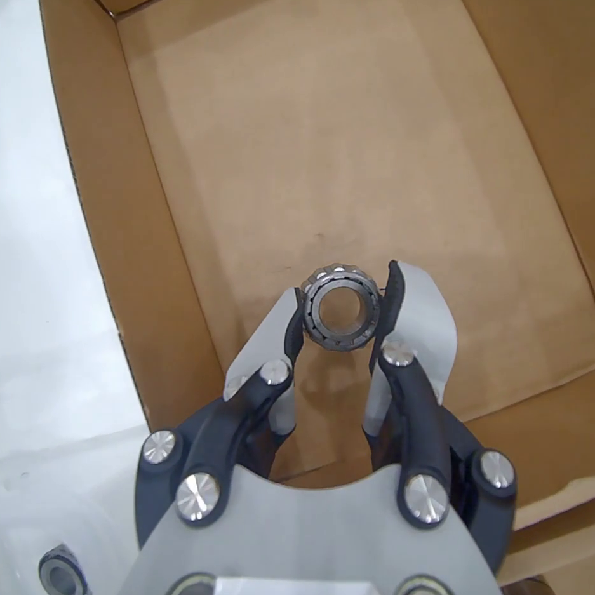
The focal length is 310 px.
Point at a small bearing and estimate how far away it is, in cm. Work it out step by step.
Position in the image: (337, 276)
Opposite edges: (340, 264), (340, 350)
Apparent span = 350 − 264 = 86 px
Real span ≈ 3.5 cm
Depth = focal length × real span ÷ apparent span = 310 × 3.5 ÷ 86 = 12.6 cm
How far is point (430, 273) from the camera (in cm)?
15.7
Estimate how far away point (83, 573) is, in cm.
17.2
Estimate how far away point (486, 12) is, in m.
0.146
